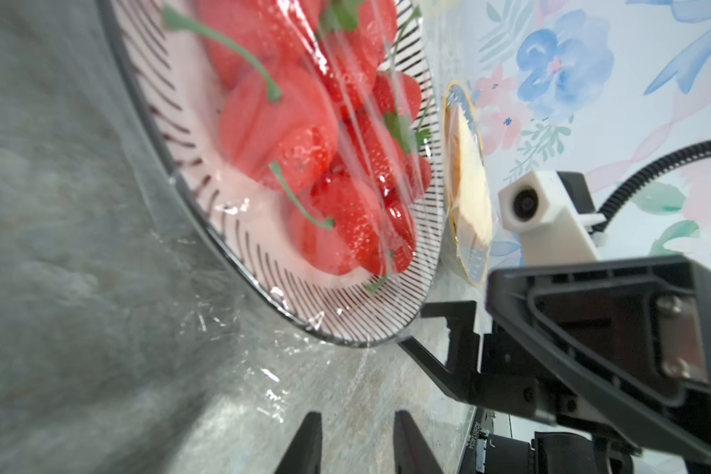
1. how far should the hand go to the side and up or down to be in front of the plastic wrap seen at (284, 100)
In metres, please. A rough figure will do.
Left 0.02 meters, up 0.09 meters.
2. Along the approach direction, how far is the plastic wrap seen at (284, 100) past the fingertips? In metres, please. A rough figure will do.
0.03 meters.
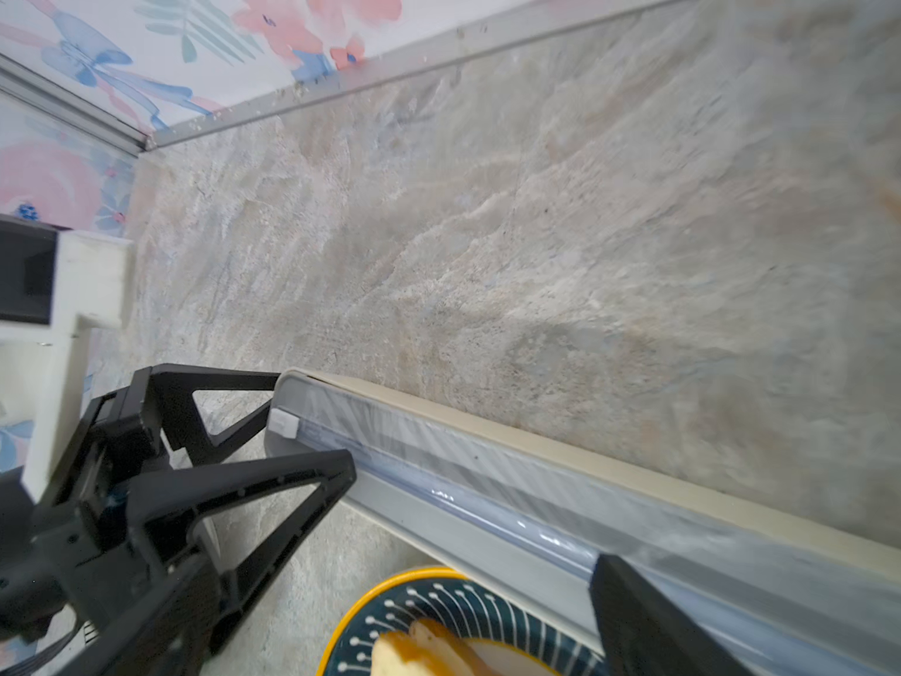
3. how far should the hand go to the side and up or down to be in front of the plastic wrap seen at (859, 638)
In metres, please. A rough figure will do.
Right 0.11 meters, down 0.01 meters.
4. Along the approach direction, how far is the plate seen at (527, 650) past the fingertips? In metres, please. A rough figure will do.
0.04 meters.
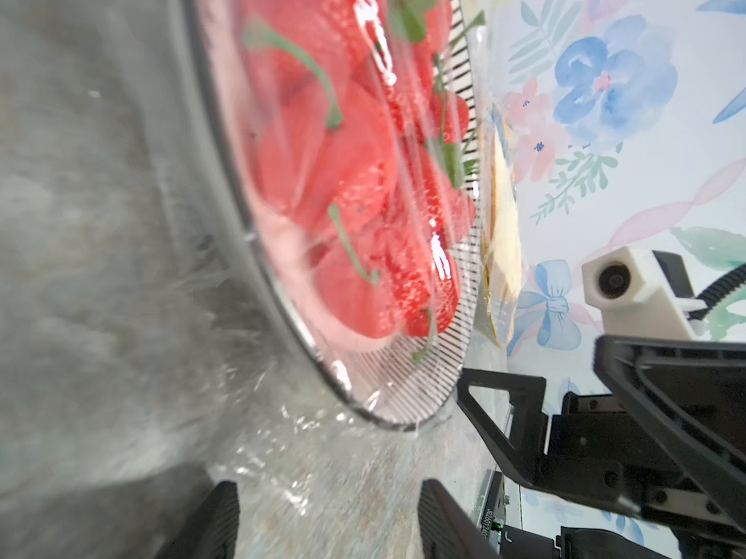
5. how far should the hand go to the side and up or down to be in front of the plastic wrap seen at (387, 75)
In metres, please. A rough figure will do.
Right 0.02 meters, up 0.10 meters.
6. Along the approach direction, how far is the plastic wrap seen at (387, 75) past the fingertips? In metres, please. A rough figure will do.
0.05 meters.
